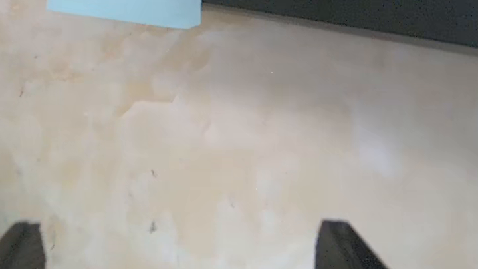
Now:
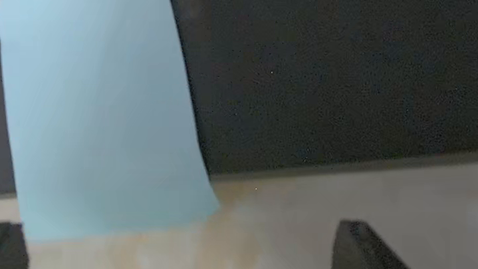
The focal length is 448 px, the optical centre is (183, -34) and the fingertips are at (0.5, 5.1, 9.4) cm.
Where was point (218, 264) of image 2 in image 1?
[179, 61]
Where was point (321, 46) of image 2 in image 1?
out of view
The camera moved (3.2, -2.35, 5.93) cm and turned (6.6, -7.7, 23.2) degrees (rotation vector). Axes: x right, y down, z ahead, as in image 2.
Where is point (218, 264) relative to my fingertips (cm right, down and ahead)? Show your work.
Match in image 1: (179, 61)
Lens distortion: small
Without the rotation = (179, 61) rotated by (-6.6, 7.7, -23.2) degrees = (289, 98)
Shift in y = 98 − 264 = -166 px
Pixels from centre = 98 − (-34) = 132 px
Depth = (focal length × move down − pixels from centre × move ahead) ÷ shift = (448 × (-2.35) − 132 × 5.93) ÷ (-166) = (-1052.8 − 782.76) ÷ (-166) = -1835.56 ÷ (-166) = 11.1 cm
Right of the camera ≈ 0.9 cm
Down from the camera ≈ 6.9 cm
Offset = (right, down, depth) − fingertips = (0.9, 6.9, 11.1) − (0.5, 5.1, 9.4) = (0.4, 1.8, 1.7) cm
Between the fingers? no
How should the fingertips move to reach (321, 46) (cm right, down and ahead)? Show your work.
Match in image 1: out of view, so can't triangulate
Depth by eye ≈ 9.6 cm
Right of the camera = (x − centre x) × depth ÷ focal length = (321 − 183) × 9.6 ÷ 448 = 3.0 cm
Down from the camera = (y − centre y) × depth ÷ focal length = (46 − (-34)) × 9.6 ÷ 448 = 1.7 cm
Offset = (right, down, depth) − fingertips = (3.0, 1.7, 9.6) − (0.5, 5.1, 9.4) = (2.5, -3.4, 0.2) cm
Between the fingers? no
